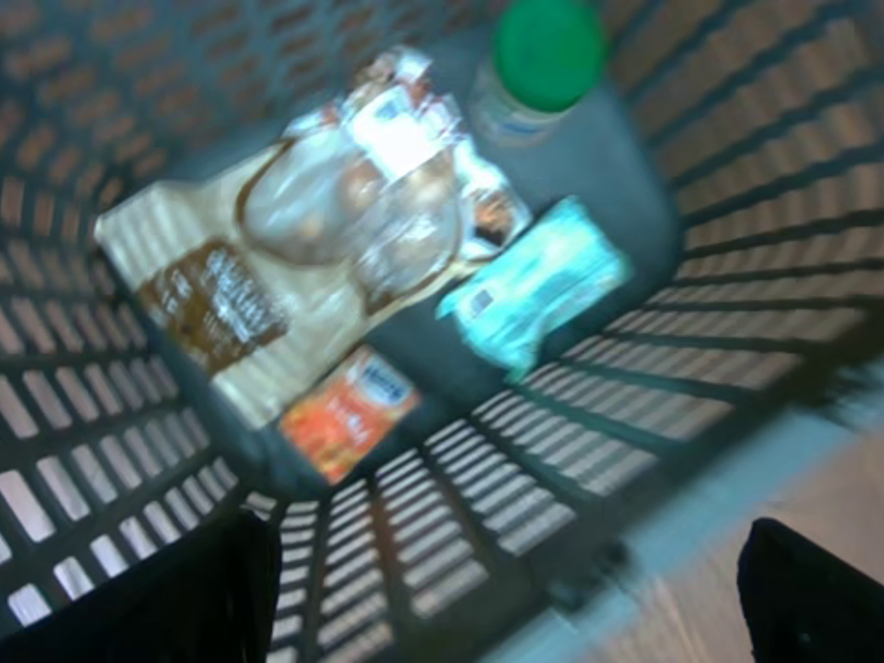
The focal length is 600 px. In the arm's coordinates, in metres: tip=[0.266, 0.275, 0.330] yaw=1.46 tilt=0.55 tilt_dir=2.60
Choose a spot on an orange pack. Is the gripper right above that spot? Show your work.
Orange pack: pixel (348, 409)
Spot straight below the gripper: (387, 403)
Gap right in the image ≈ -0.023 m
Gap up in the image ≈ -0.004 m
Image right, in the arm's axes = (cos(yaw), sin(yaw)) = (cos(1.46), sin(1.46)) = (0.111, 0.994)
Image up, in the arm's axes = (-sin(yaw), cos(yaw)) = (-0.994, 0.111)
Move = gap right × image right + gap up × image up = -0.023 × (0.111, 0.994) + (-0.004) × (-0.994, 0.111) = (0.001, -0.023) m
Target = tip + move = (0.266, 0.275) + (0.001, -0.023) = (0.267, 0.252) m
Length of the move = √(0.001² + (-0.023)²) = 0.023 m
Lined up (within 0.02 m)? 0.023 ≥ 0.02, so no
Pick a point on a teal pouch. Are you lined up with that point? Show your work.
Teal pouch: pixel (538, 284)
Spot straight below the gripper: (387, 403)
Gap right in the image ≈ 0.100 m
Gap up in the image ≈ 0.080 m
Image right, in the arm's axes = (cos(yaw), sin(yaw)) = (cos(1.46), sin(1.46)) = (0.111, 0.994)
Image up, in the arm's axes = (-sin(yaw), cos(yaw)) = (-0.994, 0.111)
Move = gap right × image right + gap up × image up = 0.100 × (0.111, 0.994) + 0.080 × (-0.994, 0.111) = (-0.068, 0.108) m
Target = tip + move = (0.266, 0.275) + (-0.068, 0.108) = (0.198, 0.383) m
Length of the move = √((-0.068)² + 0.108²) = 0.128 m
Lined up (within 0.02 m)? 0.128 ≥ 0.02, so no
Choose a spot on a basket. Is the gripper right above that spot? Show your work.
Basket: pixel (796, 242)
Spot straight below the gripper: (387, 403)
Gap right in the image ≈ 0.222 m
Gap up in the image ≈ 0.097 m
Image right, in the arm's axes = (cos(yaw), sin(yaw)) = (cos(1.46), sin(1.46)) = (0.111, 0.994)
Image up, in the arm's axes = (-sin(yaw), cos(yaw)) = (-0.994, 0.111)
Move = gap right × image right + gap up × image up = 0.222 × (0.111, 0.994) + 0.097 × (-0.994, 0.111) = (-0.072, 0.231) m
Target = tip + move = (0.266, 0.275) + (-0.072, 0.231) = (0.194, 0.506) m
Length of the move = √((-0.072)² + 0.231²) = 0.242 m
Lined up (within 0.02 m)? 0.242 ≥ 0.02, so no
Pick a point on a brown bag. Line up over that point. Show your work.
Brown bag: pixel (216, 304)
Spot straight below the gripper: (387, 403)
Gap right in the image ≈ -0.101 m
Gap up in the image ≈ 0.059 m
Image right, in the arm's axes = (cos(yaw), sin(yaw)) = (cos(1.46), sin(1.46)) = (0.111, 0.994)
Image up, in the arm's axes = (-sin(yaw), cos(yaw)) = (-0.994, 0.111)
Move = gap right × image right + gap up × image up = -0.101 × (0.111, 0.994) + 0.059 × (-0.994, 0.111) = (-0.070, -0.094) m
Target = tip + move = (0.266, 0.275) + (-0.070, -0.094) = (0.196, 0.181) m
Length of the move = √((-0.070)² + (-0.094)²) = 0.117 m
Lined up already (within 0.02 m)? 0.117 ≥ 0.02, so no
